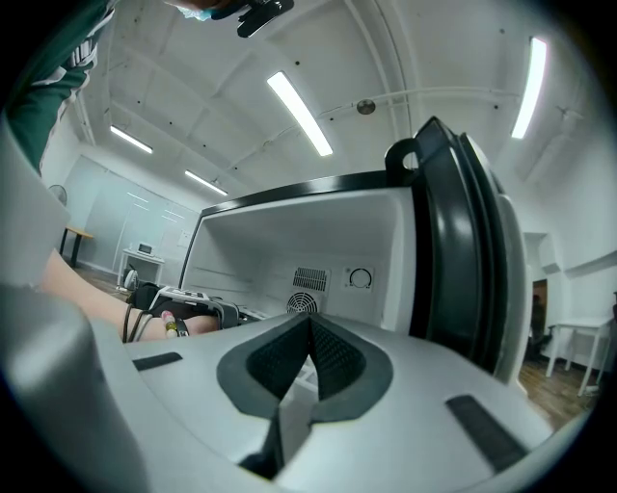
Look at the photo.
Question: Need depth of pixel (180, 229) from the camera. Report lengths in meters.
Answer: 3.37 meters

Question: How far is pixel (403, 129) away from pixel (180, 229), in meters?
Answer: 5.55 meters

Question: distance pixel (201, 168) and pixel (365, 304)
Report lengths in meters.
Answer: 5.01 meters

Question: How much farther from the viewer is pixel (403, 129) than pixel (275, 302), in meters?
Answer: 1.22 meters

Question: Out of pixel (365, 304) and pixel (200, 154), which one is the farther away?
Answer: pixel (200, 154)

